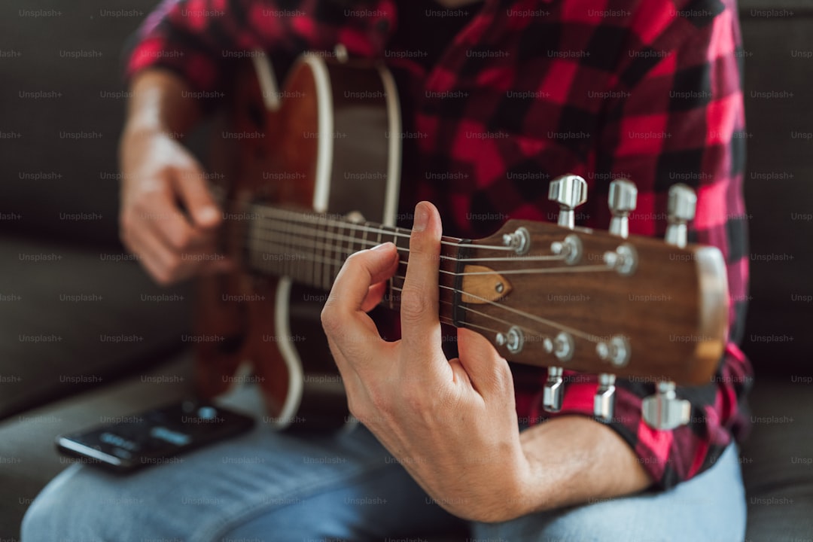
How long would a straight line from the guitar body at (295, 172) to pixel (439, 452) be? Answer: Around 42.9 cm.
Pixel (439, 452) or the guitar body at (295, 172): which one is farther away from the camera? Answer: The guitar body at (295, 172).
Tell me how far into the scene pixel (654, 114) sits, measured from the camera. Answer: Around 103.2 cm.
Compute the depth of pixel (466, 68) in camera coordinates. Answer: Around 116.7 cm.
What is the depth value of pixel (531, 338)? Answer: Around 84.2 cm.
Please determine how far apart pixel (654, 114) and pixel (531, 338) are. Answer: Around 29.6 cm.
